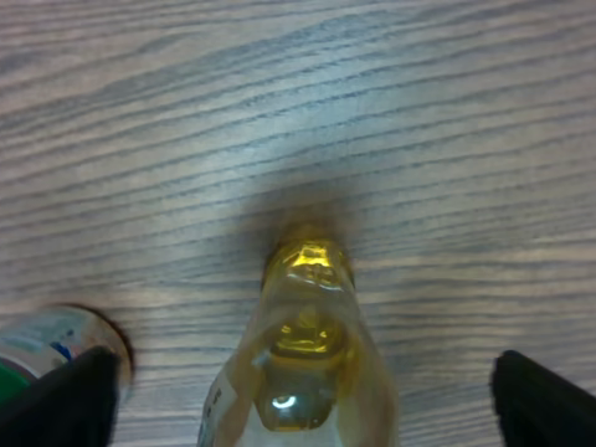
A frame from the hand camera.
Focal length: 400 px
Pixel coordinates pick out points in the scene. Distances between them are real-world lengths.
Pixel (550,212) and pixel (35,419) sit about 217 mm from each other.
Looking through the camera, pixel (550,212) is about 196 mm away.
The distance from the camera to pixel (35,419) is 69 mm.
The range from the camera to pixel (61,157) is 202 mm.
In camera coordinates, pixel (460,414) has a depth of 210 mm.
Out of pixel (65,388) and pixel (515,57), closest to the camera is pixel (65,388).
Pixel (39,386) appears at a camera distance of 75 mm.
